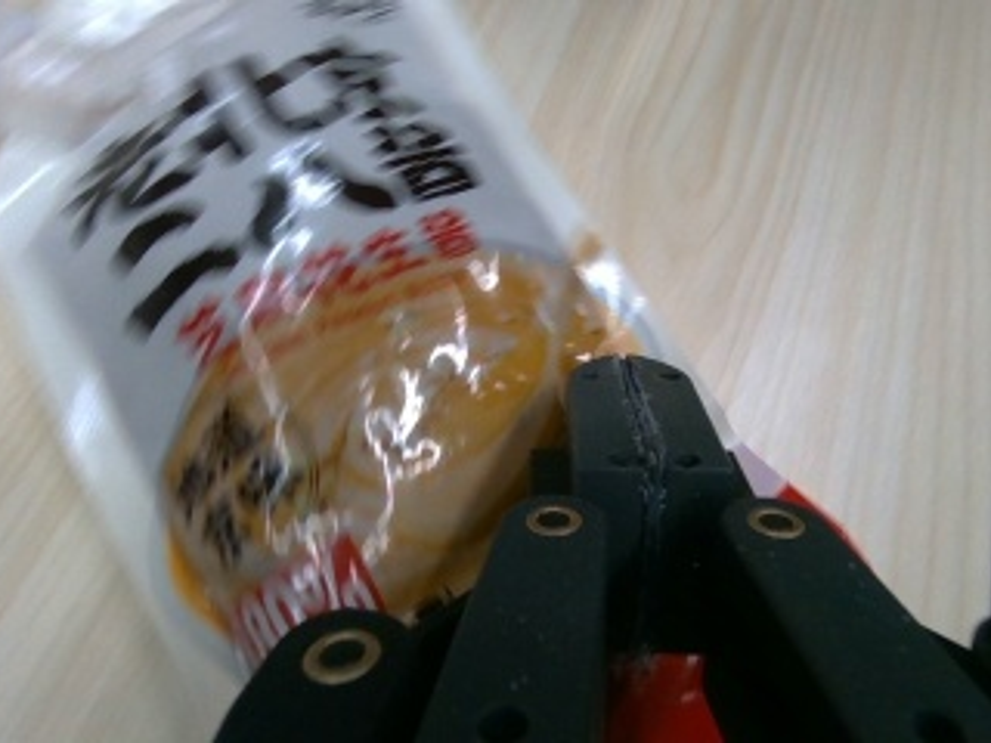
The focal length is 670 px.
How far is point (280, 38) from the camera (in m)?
0.120
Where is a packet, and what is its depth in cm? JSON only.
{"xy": [311, 277], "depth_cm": 9.7}
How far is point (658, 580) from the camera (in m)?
0.071
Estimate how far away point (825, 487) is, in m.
0.118
